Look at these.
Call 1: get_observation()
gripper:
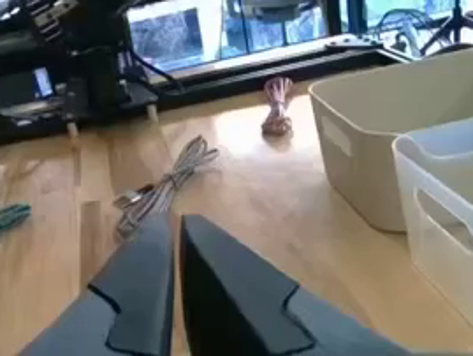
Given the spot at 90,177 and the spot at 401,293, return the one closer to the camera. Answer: the spot at 401,293
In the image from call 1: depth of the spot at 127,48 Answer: 72.4 cm
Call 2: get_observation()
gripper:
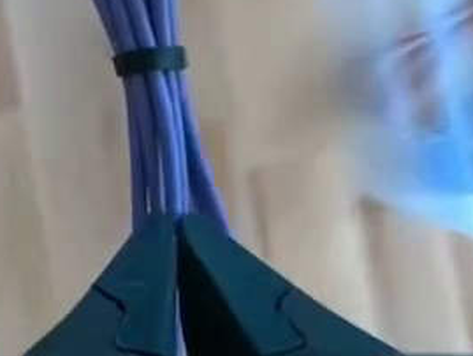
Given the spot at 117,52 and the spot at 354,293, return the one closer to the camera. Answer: the spot at 117,52
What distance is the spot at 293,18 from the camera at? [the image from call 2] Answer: 25.9 cm
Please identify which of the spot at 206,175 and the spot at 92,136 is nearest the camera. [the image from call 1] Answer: the spot at 206,175
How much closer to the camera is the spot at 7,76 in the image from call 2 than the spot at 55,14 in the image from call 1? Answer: 32.0 cm
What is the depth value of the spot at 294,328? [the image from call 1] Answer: 6.7 cm
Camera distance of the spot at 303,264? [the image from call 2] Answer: 26.1 cm
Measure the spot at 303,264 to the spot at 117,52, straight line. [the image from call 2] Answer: 17.0 cm
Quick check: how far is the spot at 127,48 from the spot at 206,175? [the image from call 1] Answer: 25.4 cm
